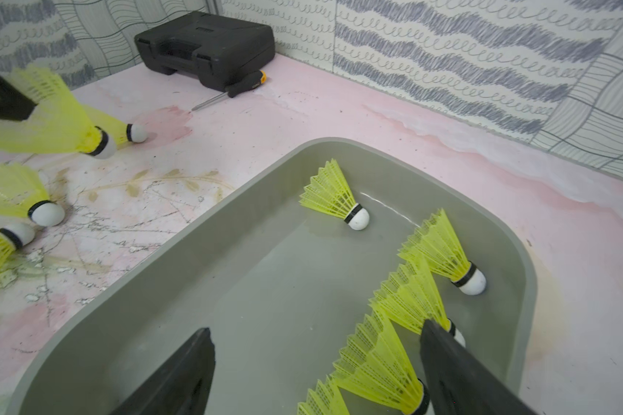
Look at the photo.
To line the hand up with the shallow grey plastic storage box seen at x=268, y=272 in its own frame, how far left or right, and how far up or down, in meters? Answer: left: 0.051 m, down: 0.093 m
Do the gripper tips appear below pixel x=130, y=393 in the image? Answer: no
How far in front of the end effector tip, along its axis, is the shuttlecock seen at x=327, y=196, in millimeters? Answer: 187 mm
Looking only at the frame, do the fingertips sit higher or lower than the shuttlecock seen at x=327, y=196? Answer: lower
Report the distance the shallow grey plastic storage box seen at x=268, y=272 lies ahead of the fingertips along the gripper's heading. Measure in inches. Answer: 5.5 in
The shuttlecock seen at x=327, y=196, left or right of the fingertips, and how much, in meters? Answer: right: 0.011 m
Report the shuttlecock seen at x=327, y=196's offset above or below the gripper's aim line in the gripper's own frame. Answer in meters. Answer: down: 0.032 m
